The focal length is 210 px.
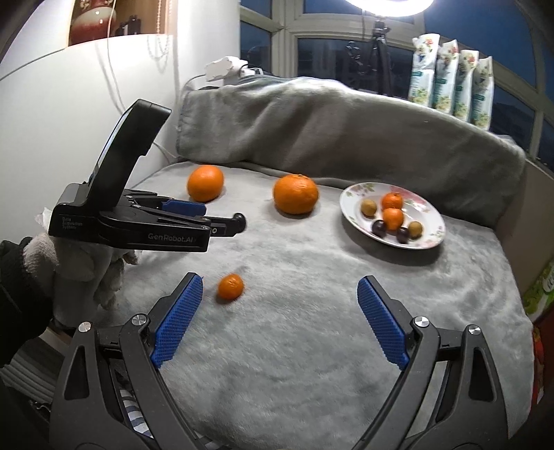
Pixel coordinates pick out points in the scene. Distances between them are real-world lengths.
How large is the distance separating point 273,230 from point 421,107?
1.105 ft

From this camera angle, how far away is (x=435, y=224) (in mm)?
272

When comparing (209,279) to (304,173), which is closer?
(209,279)

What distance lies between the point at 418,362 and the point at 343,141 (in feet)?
1.219

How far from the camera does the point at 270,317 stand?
190 mm

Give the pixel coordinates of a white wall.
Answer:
(69, 104)

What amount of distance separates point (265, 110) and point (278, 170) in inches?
5.39

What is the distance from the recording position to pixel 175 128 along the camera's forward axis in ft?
1.675

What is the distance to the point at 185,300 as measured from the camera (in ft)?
0.300

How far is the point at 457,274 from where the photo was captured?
213 mm

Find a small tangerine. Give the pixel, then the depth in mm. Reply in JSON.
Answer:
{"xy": [229, 286], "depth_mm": 202}

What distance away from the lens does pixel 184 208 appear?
0.233 m

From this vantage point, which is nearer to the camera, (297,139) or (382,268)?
(382,268)

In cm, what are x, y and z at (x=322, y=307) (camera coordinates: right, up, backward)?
(4.4, -8.9, -19.7)

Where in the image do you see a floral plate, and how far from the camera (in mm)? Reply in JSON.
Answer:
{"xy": [431, 239], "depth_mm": 246}

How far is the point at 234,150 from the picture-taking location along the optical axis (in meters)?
0.457

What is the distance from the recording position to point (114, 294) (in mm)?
146

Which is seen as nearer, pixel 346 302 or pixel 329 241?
pixel 346 302

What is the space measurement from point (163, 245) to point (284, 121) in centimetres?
34.3

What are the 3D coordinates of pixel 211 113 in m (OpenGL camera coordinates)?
(-0.159, 0.251, -0.448)
